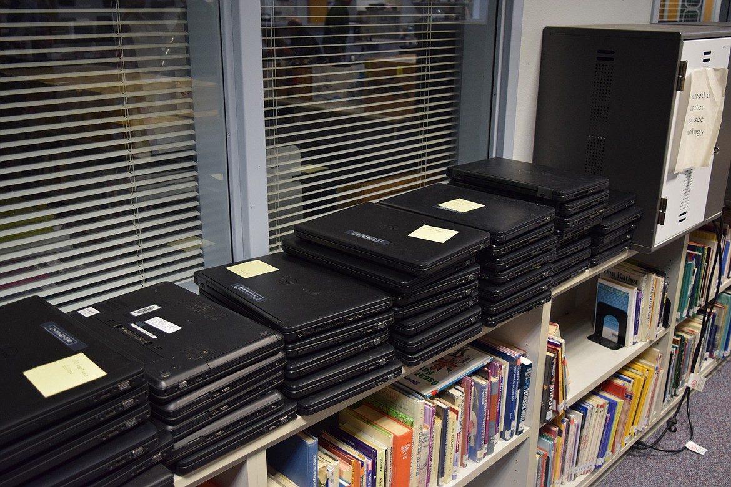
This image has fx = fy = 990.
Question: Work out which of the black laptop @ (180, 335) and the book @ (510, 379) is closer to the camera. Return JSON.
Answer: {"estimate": "black laptop"}

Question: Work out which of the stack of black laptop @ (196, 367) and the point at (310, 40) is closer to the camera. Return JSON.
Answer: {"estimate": "stack of black laptop @ (196, 367)"}

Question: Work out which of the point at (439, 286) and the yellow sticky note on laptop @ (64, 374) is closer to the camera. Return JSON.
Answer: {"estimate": "yellow sticky note on laptop @ (64, 374)"}

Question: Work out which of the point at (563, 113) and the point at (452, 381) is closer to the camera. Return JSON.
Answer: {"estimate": "point at (452, 381)"}

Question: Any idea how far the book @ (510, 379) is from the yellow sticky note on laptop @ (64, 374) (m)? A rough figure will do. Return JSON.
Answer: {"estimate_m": 1.0}

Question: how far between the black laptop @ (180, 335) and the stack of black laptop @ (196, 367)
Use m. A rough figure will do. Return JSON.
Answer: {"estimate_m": 0.1}

